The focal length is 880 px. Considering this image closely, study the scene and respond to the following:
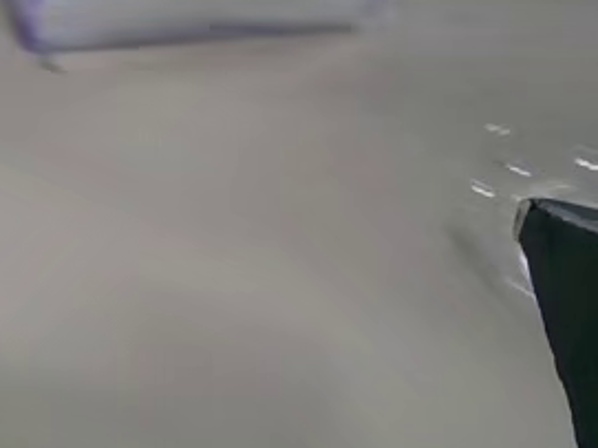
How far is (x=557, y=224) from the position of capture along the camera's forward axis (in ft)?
0.326

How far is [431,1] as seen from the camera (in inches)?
9.11

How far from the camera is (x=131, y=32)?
20.8 centimetres

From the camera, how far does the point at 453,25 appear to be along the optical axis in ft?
0.744

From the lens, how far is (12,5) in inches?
8.23

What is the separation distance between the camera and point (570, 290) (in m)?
0.095

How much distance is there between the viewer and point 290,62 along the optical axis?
0.695 ft
